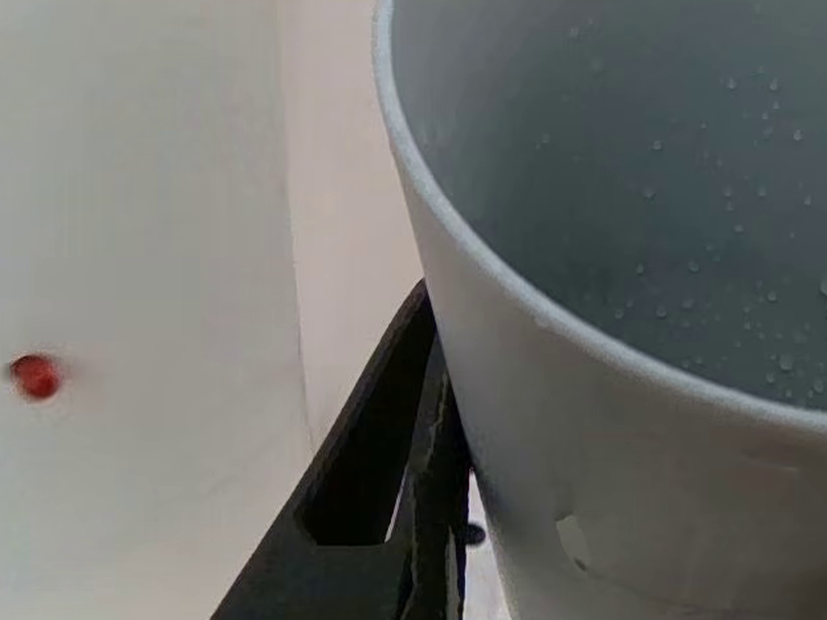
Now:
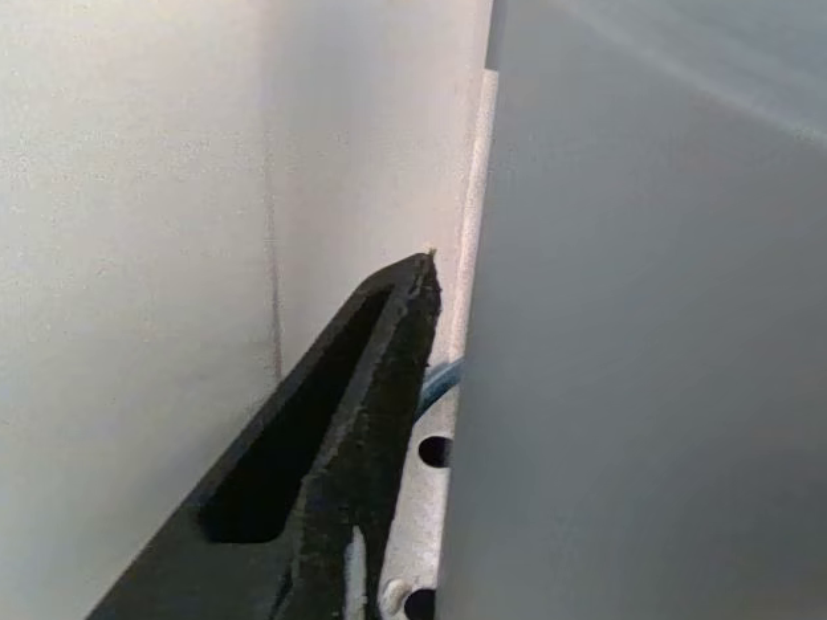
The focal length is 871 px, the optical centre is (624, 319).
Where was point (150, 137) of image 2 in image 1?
[226, 268]
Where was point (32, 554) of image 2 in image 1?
[161, 502]
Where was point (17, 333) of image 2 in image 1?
[159, 375]
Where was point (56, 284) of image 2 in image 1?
[178, 348]
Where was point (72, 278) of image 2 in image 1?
[186, 345]
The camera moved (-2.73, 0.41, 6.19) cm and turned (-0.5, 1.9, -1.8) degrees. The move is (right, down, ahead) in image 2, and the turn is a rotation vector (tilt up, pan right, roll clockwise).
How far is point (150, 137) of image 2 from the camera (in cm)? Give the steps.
Same point in image 1: (226, 268)
Lens distortion: small
With the camera's turn undone = (226, 268) rotated by (0.5, -1.9, 1.8) degrees = (192, 246)
Parallax in y = 246 - 137 = 109 px
Pixels from centre = 246 - 319 = -73 px
Depth = (focal length · move down - pixels from centre · move ahead) / parallax = (871 · 0.41 - (-73) · 6.19) / 109 = (357.11 - (-451.87)) / 109 = 808.98 / 109 = 7.4 cm
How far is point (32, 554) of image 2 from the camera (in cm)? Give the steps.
Same point in image 1: (161, 502)
Lens distortion: small
With the camera's turn undone = (161, 502) rotated by (0.5, -1.9, 1.8) degrees = (119, 482)
Parallax in x = 119 - 32 = 87 px
Pixels from centre = 119 - 624 = -505 px
Depth = (focal length · move right - pixels from centre · move ahead) / parallax = (871 · (-2.73) - (-505) · 6.19) / 87 = (-2377.83 - (-3125.95)) / 87 = 748.12 / 87 = 8.6 cm
